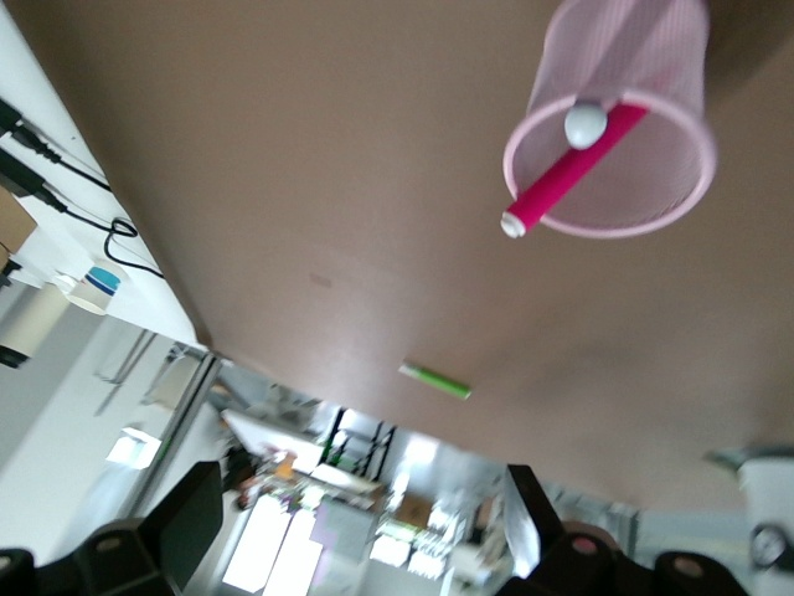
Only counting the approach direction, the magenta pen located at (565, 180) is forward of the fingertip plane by 5.8cm.
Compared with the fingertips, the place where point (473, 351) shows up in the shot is higher.
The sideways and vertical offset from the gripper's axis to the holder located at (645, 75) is 11.2cm right and 14.7cm up.
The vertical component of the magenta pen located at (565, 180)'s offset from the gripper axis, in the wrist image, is 10.6cm up.
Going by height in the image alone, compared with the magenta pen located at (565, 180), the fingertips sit lower.
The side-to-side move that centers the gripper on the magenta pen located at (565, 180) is 8.4cm right.
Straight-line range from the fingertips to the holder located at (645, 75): 19.1cm.
